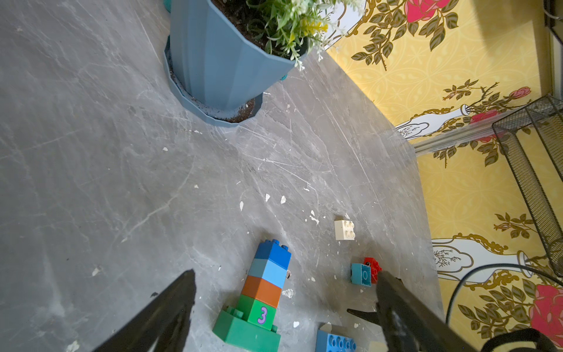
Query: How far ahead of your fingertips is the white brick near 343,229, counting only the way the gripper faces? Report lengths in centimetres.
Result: 20.6 cm.
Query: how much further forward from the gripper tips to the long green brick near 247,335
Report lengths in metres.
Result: 0.039 m.
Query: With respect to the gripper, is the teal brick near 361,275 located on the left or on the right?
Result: Right.
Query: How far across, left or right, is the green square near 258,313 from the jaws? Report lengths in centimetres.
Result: Left by 2.5 cm.
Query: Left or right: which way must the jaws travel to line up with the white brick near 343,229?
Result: Right.
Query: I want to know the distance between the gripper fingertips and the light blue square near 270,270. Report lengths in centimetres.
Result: 14.1 cm.
